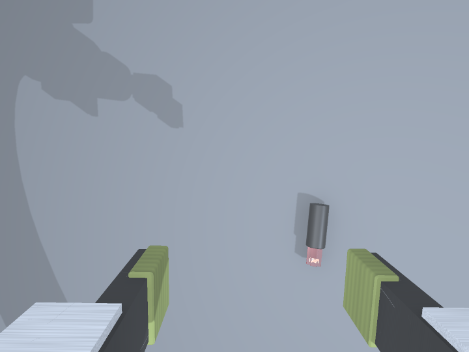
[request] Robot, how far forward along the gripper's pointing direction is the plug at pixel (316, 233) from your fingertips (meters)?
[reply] Around 0.125m to go.
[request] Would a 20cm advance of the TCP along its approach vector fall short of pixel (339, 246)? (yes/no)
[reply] no
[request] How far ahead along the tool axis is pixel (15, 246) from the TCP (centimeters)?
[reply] Roughly 24.9cm.
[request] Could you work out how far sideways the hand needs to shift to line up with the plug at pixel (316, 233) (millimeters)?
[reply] Roughly 59mm to the right for the plug at pixel (316, 233).
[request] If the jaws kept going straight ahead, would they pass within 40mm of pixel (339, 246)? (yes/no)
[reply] no
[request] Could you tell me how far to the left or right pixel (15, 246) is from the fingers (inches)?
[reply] Estimate: 10.9in to the left.
